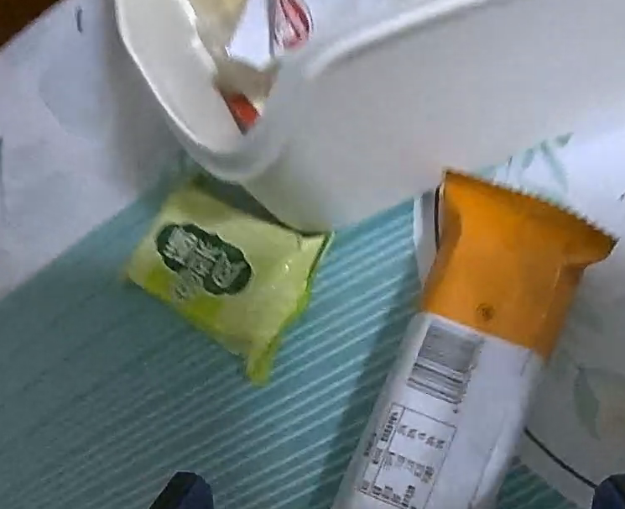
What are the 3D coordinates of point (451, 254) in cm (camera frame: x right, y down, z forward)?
(3.7, -0.1, 13.5)

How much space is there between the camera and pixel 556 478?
121mm

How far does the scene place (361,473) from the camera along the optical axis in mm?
119

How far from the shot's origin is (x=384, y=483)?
0.12 metres

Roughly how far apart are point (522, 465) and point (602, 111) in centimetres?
11.6

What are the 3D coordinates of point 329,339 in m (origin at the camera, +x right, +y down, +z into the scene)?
(0.005, 0.025, 0.153)

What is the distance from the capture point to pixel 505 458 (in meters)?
0.11

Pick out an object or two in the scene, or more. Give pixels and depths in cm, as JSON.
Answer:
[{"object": "orange-and-white snack bar", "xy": [467, 377], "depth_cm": 11.9}, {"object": "white bin", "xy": [526, 49], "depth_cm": 10.3}, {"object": "teal mat", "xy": [80, 443], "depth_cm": 16.2}, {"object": "green packet", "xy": [224, 280], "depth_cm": 15.2}]

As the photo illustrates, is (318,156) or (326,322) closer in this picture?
(318,156)

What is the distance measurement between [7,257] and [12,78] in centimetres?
12.7

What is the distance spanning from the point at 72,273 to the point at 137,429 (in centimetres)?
6.9

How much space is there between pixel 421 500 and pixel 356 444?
0.03 m

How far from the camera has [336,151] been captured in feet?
0.38

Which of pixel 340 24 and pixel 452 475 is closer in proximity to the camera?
pixel 340 24

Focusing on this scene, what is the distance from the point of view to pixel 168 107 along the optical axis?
0.349ft

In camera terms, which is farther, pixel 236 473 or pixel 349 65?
pixel 236 473

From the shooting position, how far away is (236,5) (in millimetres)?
181

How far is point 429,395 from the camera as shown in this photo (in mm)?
120
